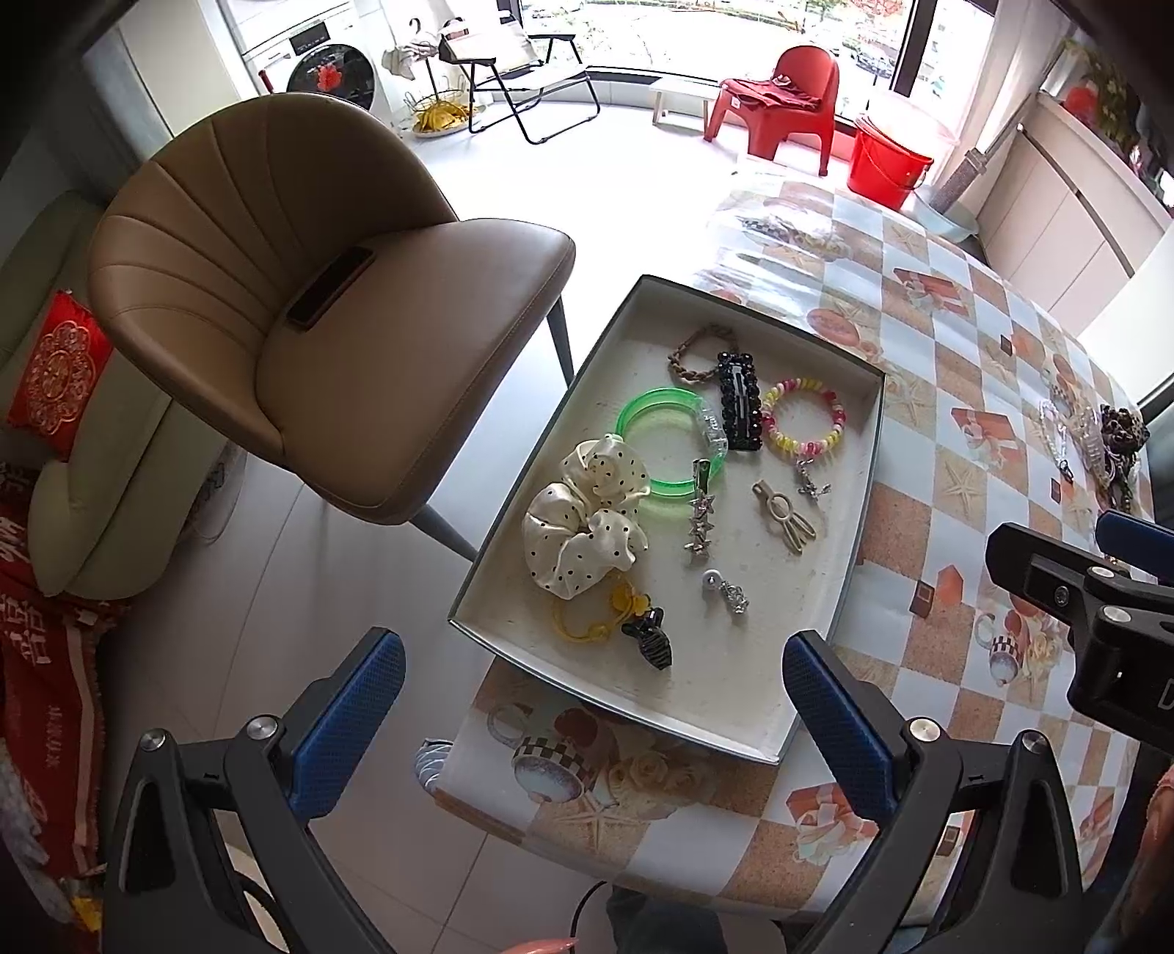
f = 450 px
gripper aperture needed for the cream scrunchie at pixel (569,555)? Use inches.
Approx. 2.6 inches
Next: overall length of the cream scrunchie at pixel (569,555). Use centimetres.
Approx. 9.5 centimetres
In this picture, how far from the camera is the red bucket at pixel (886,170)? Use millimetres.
Approx. 1038 millimetres
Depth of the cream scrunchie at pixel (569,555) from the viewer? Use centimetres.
Approx. 25.3 centimetres
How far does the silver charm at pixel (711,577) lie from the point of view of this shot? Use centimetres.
Approx. 27.2 centimetres
